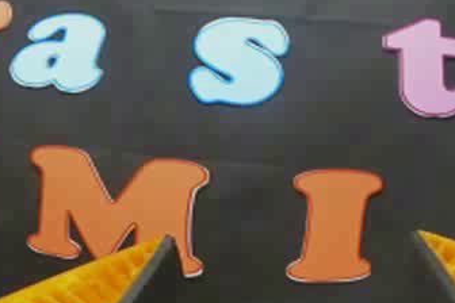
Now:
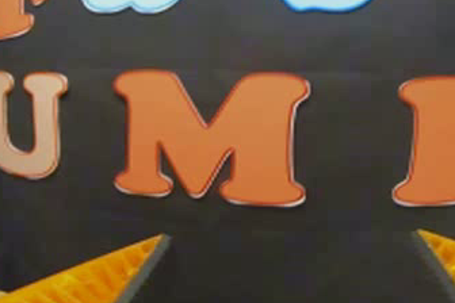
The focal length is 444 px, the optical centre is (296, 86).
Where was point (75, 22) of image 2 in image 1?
[1, 92]
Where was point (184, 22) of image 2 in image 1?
[100, 104]
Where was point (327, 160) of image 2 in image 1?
[223, 239]
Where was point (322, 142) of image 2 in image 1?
[219, 224]
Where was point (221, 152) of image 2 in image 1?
[125, 225]
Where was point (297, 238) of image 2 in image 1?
out of view
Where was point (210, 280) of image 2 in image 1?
out of view
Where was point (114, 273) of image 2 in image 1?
on the gripper
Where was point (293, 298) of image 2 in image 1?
out of view
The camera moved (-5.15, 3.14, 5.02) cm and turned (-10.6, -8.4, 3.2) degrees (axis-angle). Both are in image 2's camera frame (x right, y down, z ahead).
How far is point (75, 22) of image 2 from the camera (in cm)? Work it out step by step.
Match in image 1: (1, 92)
Lens distortion: too large to triangulate
Estimated depth ≈ 72.8 cm
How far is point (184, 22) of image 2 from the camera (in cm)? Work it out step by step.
Match in image 1: (100, 104)
Lens distortion: too large to triangulate
Estimated depth ≈ 71.2 cm
